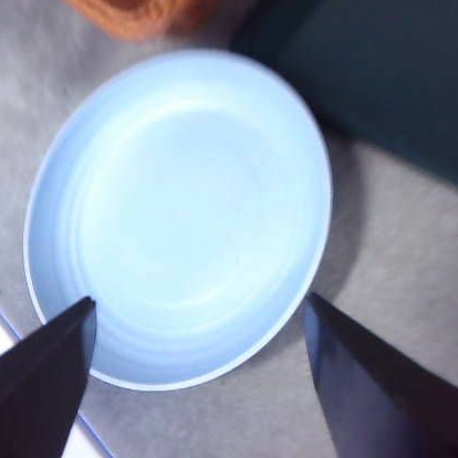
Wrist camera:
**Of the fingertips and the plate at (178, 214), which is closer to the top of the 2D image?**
the plate at (178, 214)

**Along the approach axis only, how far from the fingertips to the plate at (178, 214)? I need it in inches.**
around 7 in

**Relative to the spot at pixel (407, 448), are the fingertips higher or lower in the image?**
higher

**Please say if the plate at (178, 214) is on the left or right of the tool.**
left

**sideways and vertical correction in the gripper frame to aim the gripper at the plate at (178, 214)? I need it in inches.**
left 1 in, then down 2 in

